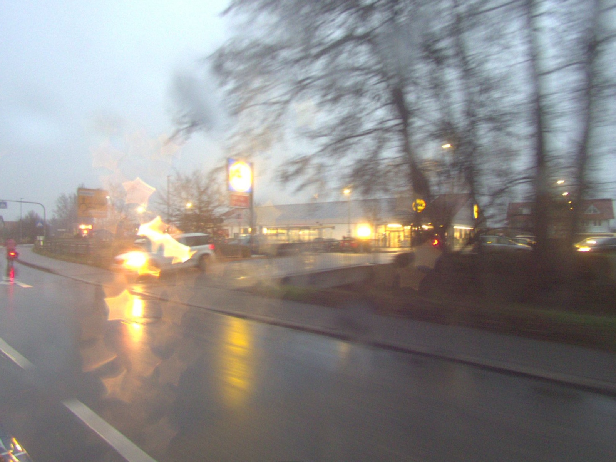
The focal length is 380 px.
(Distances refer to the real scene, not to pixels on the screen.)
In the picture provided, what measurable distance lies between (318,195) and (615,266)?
737cm

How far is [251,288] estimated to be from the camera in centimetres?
1127

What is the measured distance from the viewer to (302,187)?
1358cm

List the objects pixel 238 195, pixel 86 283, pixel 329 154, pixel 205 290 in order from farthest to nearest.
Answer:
pixel 238 195
pixel 86 283
pixel 329 154
pixel 205 290

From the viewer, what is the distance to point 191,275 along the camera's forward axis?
1566 cm

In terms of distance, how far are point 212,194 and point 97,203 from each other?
9855 millimetres

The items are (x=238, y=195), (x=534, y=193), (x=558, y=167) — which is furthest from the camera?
(x=238, y=195)

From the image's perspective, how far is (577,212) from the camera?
7.54 metres

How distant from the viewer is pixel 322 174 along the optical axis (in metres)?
13.3

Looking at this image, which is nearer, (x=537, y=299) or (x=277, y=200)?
(x=537, y=299)

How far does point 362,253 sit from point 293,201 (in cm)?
444

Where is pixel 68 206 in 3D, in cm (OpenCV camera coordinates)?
(-1255, -124, 1958)

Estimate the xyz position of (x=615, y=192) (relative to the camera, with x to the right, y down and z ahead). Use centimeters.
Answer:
(573, -69, 742)

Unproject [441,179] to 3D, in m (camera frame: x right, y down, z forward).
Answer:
(3.59, -1.35, 10.58)

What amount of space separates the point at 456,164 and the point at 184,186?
22310mm

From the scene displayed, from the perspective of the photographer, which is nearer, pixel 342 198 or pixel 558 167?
pixel 558 167

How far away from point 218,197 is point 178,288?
1588 cm

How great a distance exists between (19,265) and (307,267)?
21066 millimetres

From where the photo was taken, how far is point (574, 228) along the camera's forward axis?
7.57 meters

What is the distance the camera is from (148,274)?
1422 centimetres

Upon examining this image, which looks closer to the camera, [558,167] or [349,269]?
[558,167]

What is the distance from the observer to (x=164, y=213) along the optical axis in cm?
2570

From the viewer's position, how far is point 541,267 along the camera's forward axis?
8.18 m
